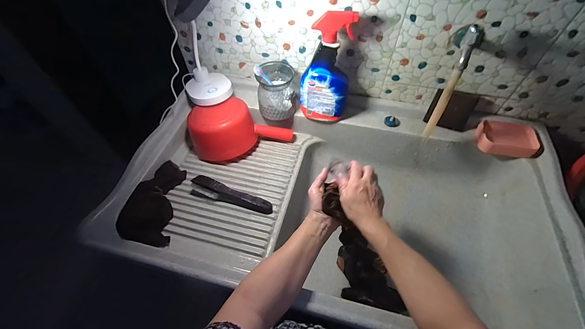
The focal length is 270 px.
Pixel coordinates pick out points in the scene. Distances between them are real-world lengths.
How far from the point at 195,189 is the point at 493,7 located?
73.9 centimetres

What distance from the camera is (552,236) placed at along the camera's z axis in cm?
54.7

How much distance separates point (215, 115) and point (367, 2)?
1.429ft

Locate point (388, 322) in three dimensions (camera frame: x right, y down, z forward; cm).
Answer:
(16.4, 27.0, 45.2)

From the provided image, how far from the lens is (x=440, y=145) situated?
2.339 feet

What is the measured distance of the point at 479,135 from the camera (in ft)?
2.23

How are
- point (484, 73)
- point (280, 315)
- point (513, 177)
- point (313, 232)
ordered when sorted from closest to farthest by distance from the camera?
point (280, 315), point (313, 232), point (484, 73), point (513, 177)

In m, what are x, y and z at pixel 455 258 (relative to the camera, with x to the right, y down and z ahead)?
(0.431, 0.248, 0.702)

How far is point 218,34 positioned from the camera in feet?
2.36

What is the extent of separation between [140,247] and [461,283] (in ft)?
2.50

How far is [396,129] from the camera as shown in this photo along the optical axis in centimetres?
72.6

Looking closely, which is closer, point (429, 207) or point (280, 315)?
point (280, 315)

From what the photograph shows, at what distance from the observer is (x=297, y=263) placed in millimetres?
471

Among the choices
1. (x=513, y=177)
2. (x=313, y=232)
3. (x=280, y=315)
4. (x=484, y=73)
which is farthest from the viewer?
(x=513, y=177)

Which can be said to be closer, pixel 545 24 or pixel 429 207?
pixel 545 24

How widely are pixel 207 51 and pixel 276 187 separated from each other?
44.9 cm

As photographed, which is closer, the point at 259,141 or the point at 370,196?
the point at 370,196

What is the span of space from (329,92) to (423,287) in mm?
468

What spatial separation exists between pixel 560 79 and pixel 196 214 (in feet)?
2.90

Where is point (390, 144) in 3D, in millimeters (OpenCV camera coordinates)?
(281, -56, 761)

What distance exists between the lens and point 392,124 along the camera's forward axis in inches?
28.60

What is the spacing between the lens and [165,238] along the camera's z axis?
22.86 inches

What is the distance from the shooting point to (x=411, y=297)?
1.351 ft
